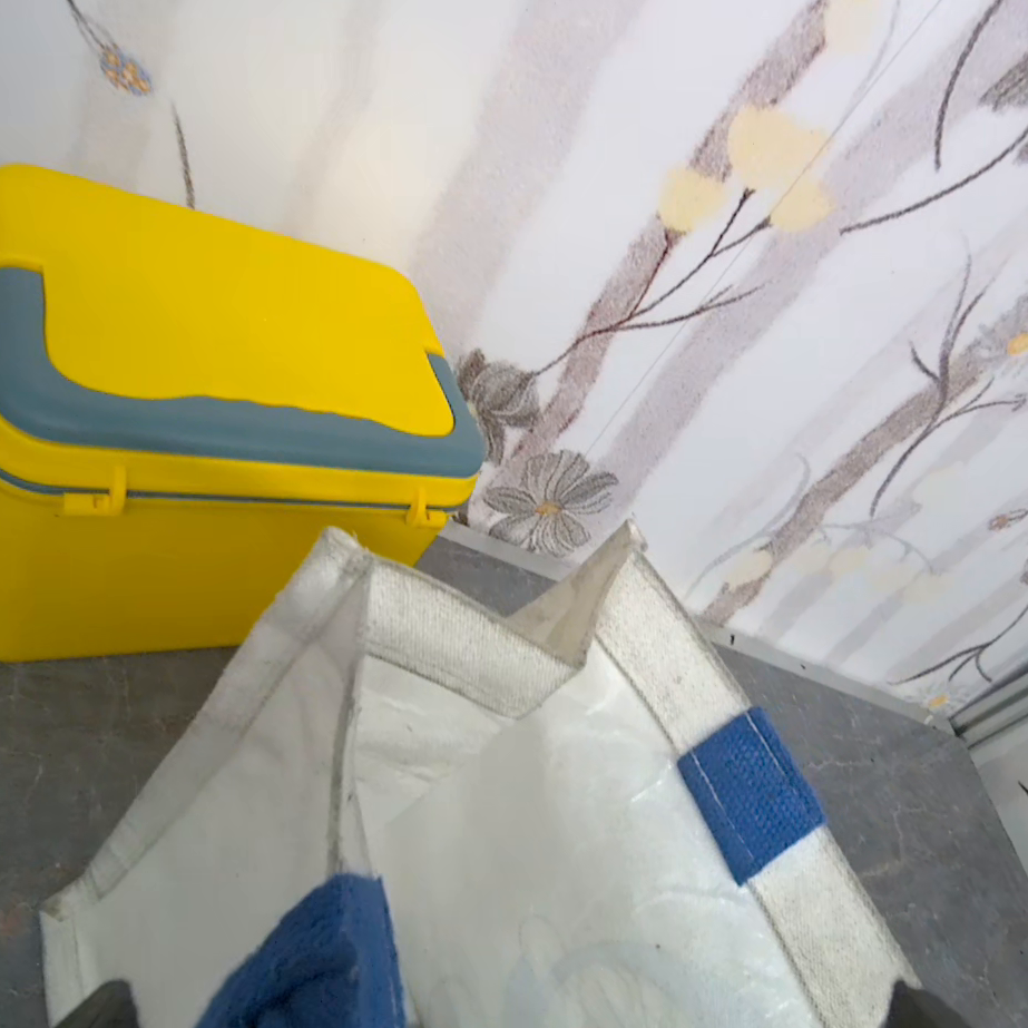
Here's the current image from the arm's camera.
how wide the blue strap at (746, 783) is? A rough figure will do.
3 cm
